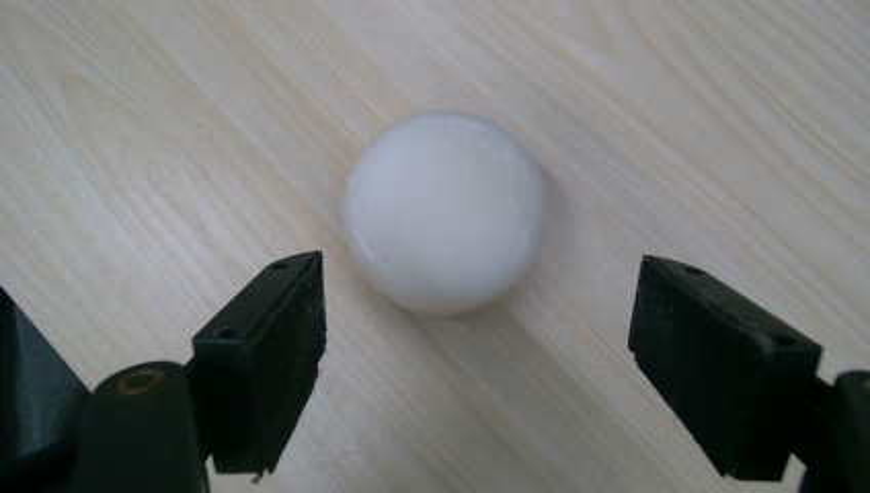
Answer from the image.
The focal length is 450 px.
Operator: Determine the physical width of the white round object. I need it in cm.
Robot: My estimate is 6.0 cm.
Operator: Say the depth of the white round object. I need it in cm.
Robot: It's roughly 13.4 cm from the lens.
